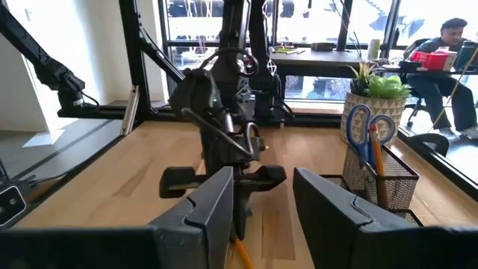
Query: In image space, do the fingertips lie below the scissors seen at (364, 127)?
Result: Yes.
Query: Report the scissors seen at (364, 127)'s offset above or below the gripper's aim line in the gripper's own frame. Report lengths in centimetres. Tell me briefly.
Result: The gripper should go 6.3 cm down.
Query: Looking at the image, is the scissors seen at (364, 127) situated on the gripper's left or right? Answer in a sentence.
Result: In the photo, the scissors seen at (364, 127) is found to the right of the gripper.
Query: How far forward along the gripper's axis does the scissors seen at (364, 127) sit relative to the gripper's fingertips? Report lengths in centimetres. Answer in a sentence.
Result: Moving straight along its axis, the tool tip reaches the level of the scissors seen at (364, 127) after 25.3 cm.
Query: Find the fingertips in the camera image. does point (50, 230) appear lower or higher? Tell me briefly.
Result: In the camera image, point (50, 230) appears lower than the fingertips.
